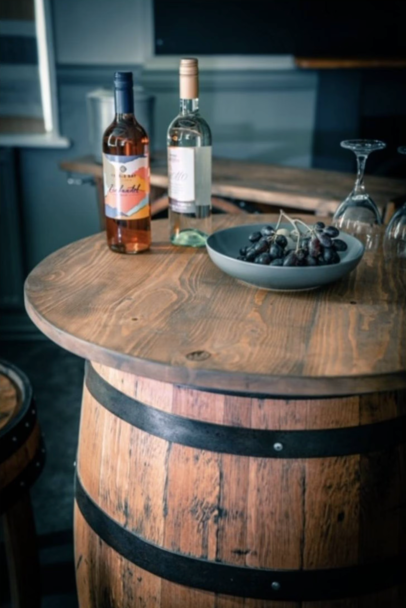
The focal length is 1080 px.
Report the depth value at the spot at pixel x=115, y=306.
(A) 77 cm
(B) 159 cm
Answer: (B)
Distance of the metal container in background at x=107, y=115 relative to the white wine bottle at x=189, y=164?
(A) 350 cm
(B) 113 cm
(C) 199 cm
Answer: (B)
Depth order question: does the white wine bottle come after the metal container in background going away from the camera?
(A) Yes
(B) No
Answer: (B)
checking depth order, the upside-down wine glass at x=359, y=200 or the spot at pixel x=40, y=218 nearer the camera?
(A) the spot at pixel x=40, y=218
(B) the upside-down wine glass at x=359, y=200
Answer: (B)
Guess how far the grey ceramic bowl at x=277, y=274 is from the lens.
(A) 81 cm
(B) 160 cm
Answer: (B)
How far into the scene is the spot at pixel x=243, y=290, counting from the camera?
(A) 620 cm
(B) 321 cm
(C) 1198 cm
(D) 166 cm
Answer: (D)
Let me know the depth of the spot at pixel x=364, y=106.
(A) 75 cm
(B) 159 cm
(C) 724 cm
(D) 339 cm
Answer: (D)
